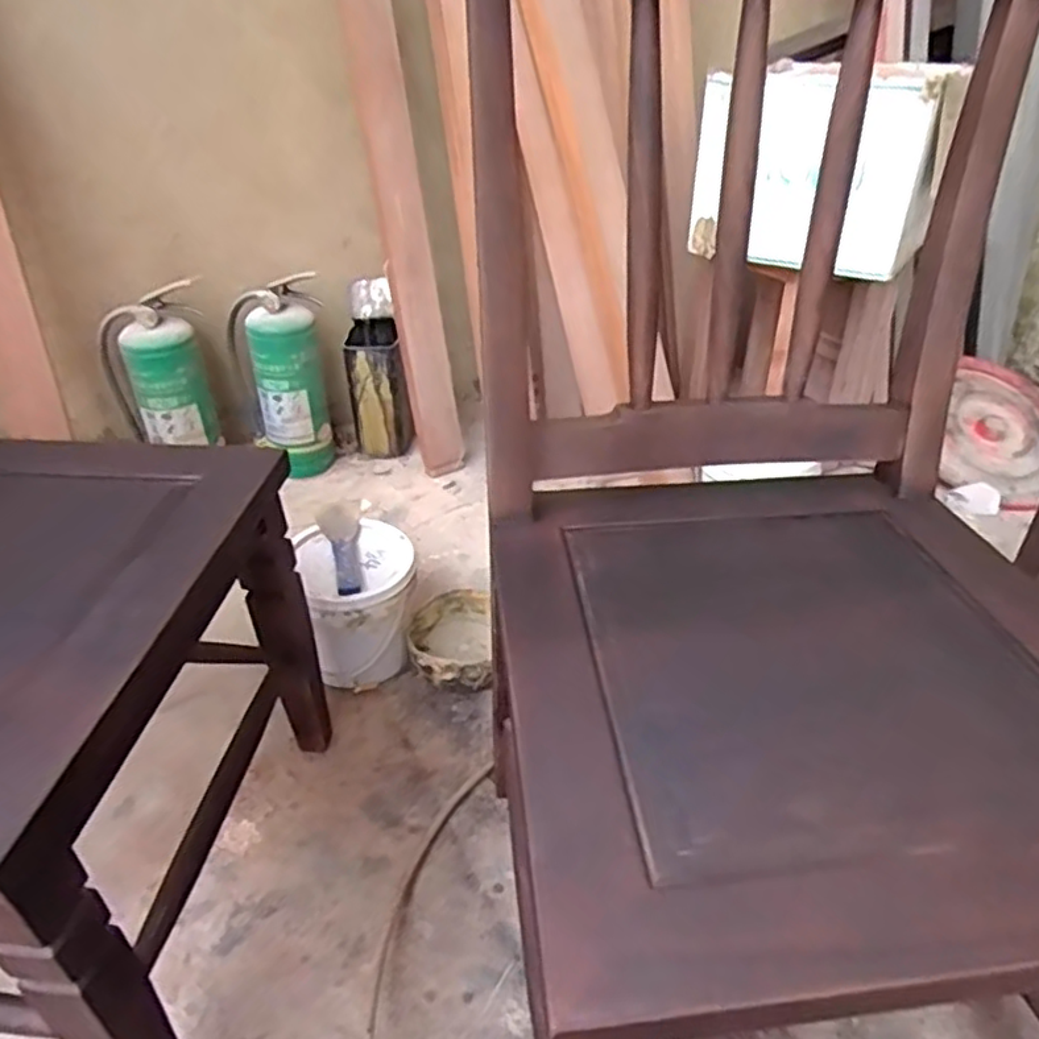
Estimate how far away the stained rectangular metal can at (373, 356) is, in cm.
160.5
